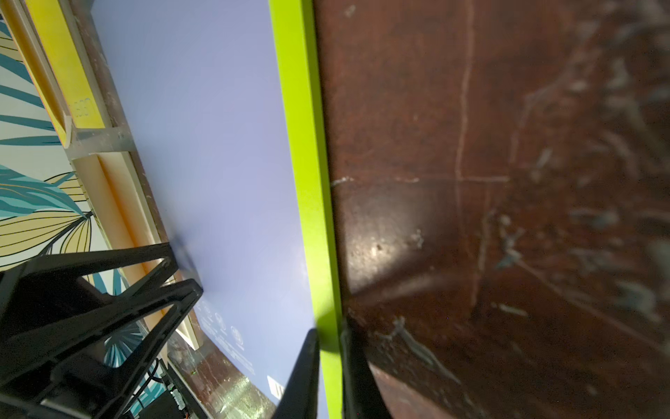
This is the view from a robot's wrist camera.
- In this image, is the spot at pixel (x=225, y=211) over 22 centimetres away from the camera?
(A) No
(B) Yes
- (A) No
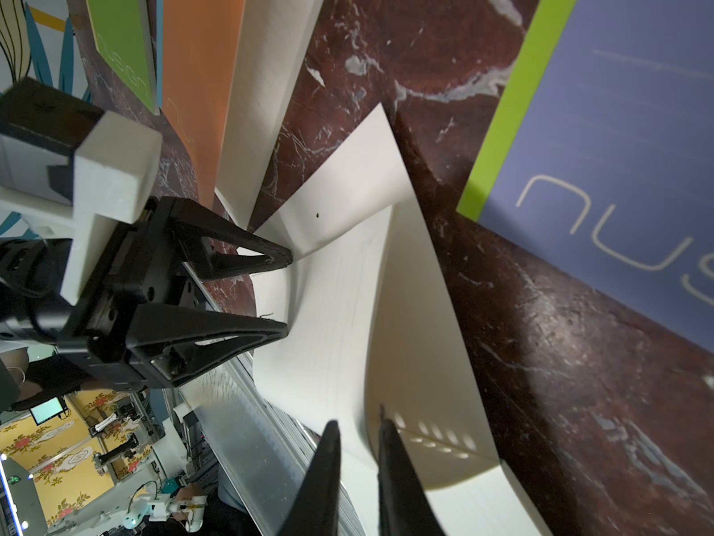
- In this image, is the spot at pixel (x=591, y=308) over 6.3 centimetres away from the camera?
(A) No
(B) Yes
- (B) Yes
